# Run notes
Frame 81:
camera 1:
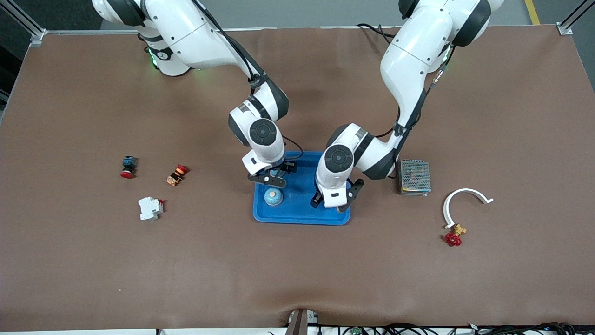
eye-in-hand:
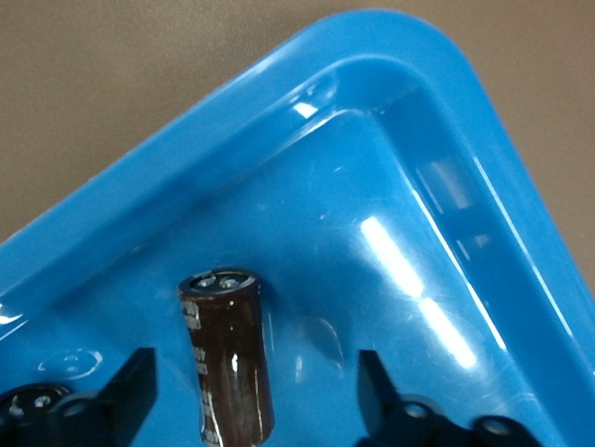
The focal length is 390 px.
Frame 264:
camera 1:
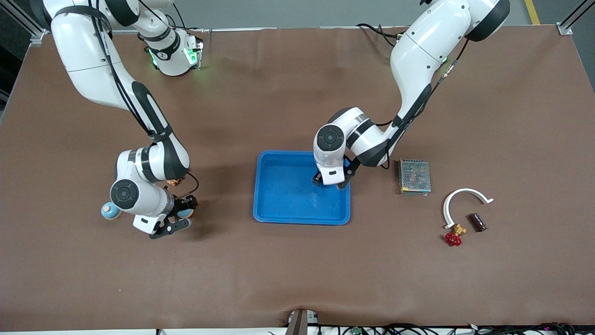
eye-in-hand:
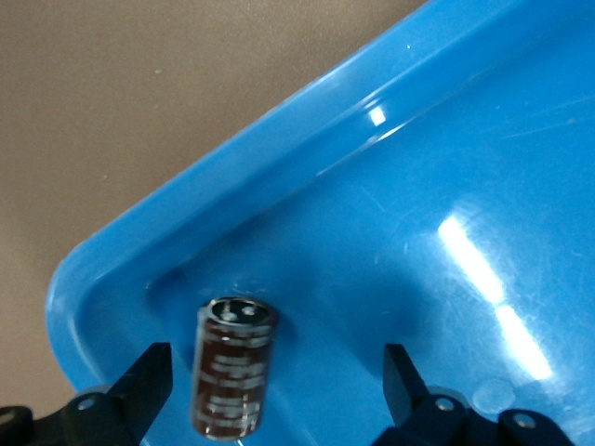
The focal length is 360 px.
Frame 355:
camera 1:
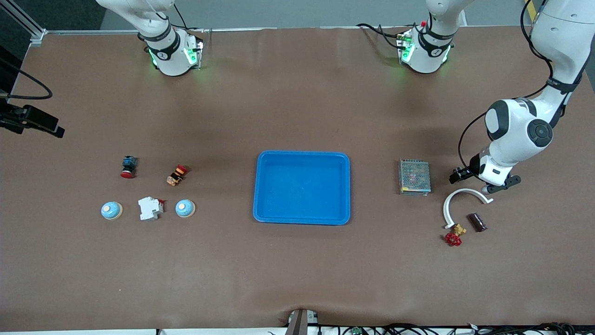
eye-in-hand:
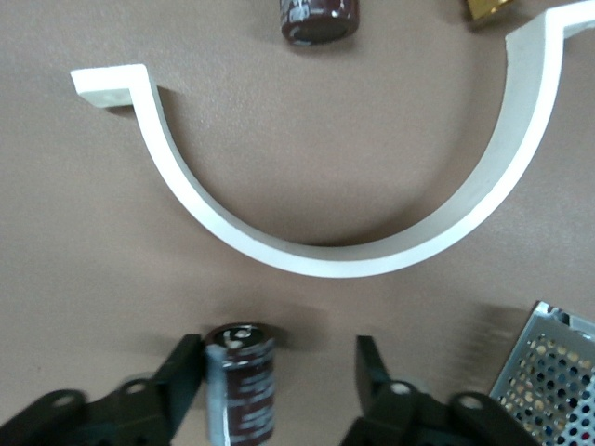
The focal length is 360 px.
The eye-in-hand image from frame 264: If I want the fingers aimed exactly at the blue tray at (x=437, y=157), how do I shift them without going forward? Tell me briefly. It needs 6.1 cm to the right and 9.0 cm up.
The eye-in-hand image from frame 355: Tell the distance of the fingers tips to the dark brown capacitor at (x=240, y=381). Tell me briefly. Around 2.9 cm to the dark brown capacitor at (x=240, y=381).
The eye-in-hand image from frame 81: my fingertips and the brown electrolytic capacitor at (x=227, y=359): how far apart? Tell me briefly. roughly 4.0 cm
